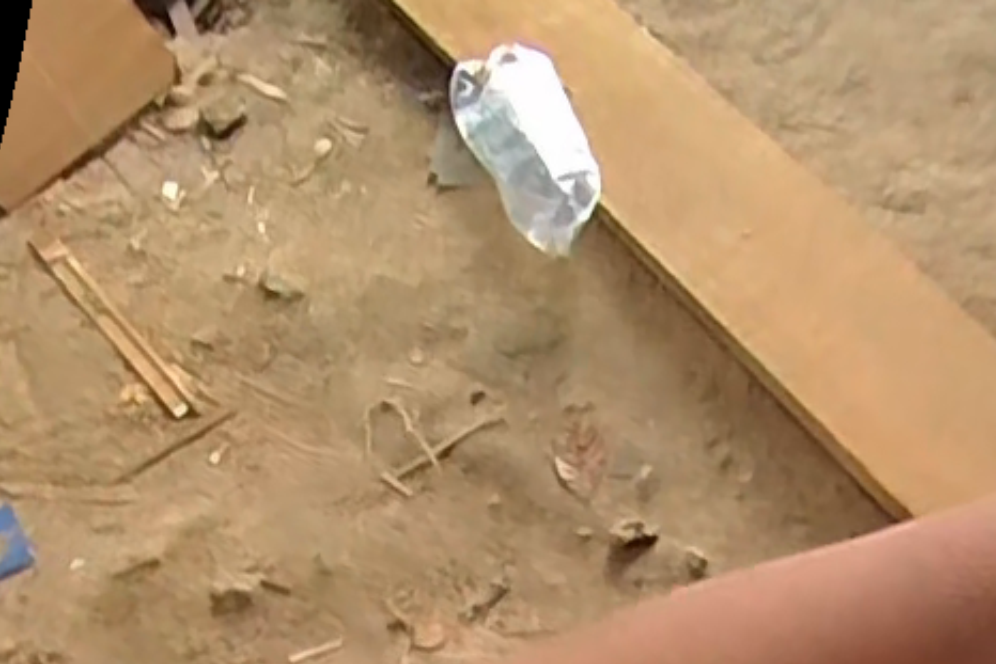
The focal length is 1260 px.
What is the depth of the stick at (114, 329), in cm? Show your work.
Opposite edges: (43, 242), (190, 414)
Actual size: about 30.2 cm
Apparent size = sqrt((190 - 43)^2 + (414 - 242)^2) = 226 px
Depth = focal length * actual size / apparent size = 1260 * 30.2 / 226 = 168.4 cm
